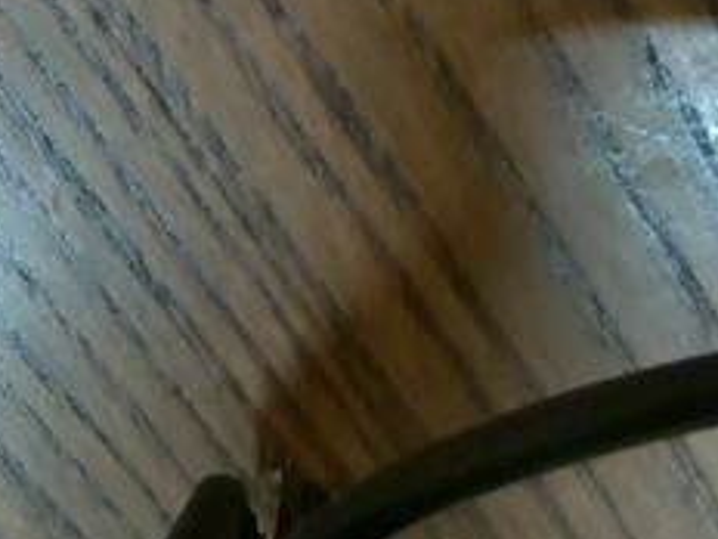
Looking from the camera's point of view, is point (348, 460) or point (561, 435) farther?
point (348, 460)

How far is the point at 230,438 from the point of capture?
102mm

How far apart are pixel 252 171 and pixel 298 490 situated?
0.030 m

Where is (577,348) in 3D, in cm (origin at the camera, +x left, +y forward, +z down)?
(-2.0, 9.8, 0.7)

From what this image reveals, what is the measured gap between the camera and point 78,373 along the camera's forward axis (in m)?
0.100

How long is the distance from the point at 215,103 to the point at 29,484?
0.154 ft

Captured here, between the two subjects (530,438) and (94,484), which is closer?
(530,438)

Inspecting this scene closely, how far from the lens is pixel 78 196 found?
0.299 ft

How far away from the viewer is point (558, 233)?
0.304ft

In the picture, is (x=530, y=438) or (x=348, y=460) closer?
(x=530, y=438)

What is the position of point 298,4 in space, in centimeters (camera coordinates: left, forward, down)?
(0.5, 8.3, -2.2)

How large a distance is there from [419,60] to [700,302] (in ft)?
0.114

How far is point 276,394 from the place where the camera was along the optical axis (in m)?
0.100

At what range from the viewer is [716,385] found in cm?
7.7

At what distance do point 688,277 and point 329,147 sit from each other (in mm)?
35

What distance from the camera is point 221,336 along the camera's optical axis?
97 mm

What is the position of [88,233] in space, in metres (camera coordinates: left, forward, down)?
(0.025, 0.093, -0.003)

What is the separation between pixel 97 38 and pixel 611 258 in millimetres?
50

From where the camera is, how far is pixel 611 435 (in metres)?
0.079

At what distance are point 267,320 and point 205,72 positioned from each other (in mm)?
25

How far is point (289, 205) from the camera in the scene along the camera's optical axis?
0.300 feet
